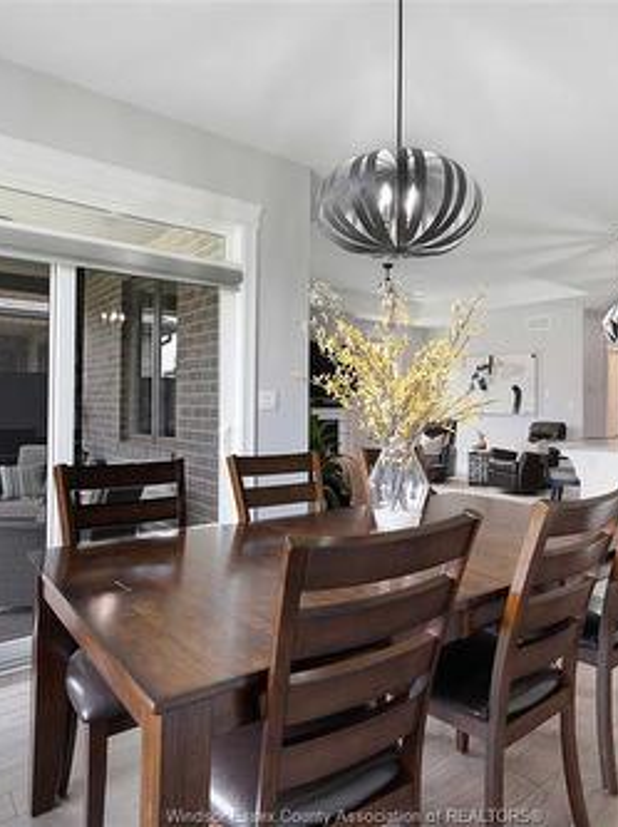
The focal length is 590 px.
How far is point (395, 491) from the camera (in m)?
2.070
